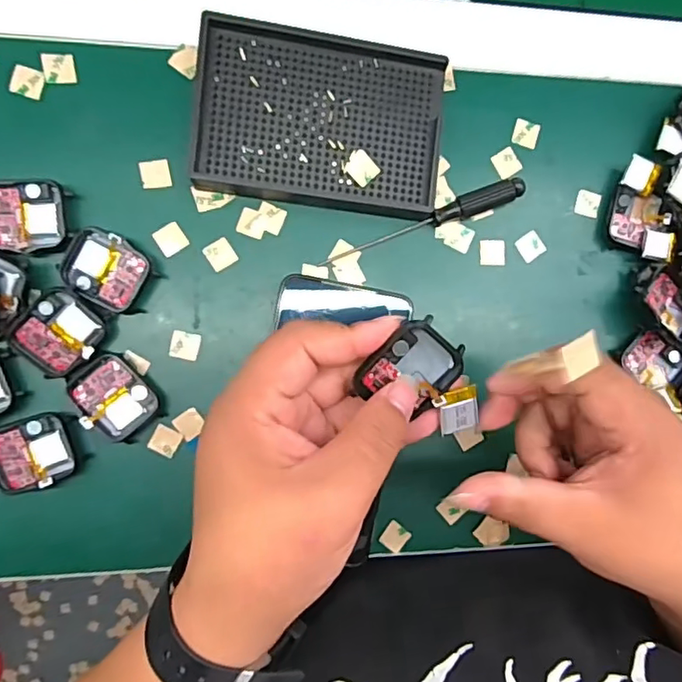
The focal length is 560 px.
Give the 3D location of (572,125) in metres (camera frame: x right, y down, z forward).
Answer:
(0.149, -0.137, 0.347)

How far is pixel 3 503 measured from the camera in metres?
0.332

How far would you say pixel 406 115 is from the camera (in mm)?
332

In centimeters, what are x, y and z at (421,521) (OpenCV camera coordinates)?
(5.2, 11.2, 34.1)

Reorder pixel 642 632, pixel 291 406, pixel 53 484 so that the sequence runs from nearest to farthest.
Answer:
1. pixel 291 406
2. pixel 642 632
3. pixel 53 484

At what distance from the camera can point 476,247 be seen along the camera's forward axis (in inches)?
13.59

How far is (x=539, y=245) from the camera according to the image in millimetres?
345

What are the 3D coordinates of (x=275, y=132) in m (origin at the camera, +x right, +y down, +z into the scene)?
(-0.034, -0.117, 0.328)

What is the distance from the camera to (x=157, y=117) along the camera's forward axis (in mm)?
341

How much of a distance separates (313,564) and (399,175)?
0.222m

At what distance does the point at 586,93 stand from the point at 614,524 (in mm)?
268

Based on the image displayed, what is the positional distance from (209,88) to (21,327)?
0.538ft

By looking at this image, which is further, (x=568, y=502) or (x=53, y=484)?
(x=53, y=484)

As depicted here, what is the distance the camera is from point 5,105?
340mm

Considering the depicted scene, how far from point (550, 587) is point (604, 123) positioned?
11.31 inches

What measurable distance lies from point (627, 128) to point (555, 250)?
0.090m

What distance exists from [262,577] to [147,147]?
25.0 centimetres

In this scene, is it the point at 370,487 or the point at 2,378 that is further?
the point at 2,378

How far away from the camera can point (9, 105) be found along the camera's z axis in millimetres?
340

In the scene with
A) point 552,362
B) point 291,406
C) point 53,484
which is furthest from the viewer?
point 53,484

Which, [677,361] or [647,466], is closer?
[647,466]

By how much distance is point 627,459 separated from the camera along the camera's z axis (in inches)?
8.71

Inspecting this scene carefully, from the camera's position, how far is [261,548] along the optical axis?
0.211 m
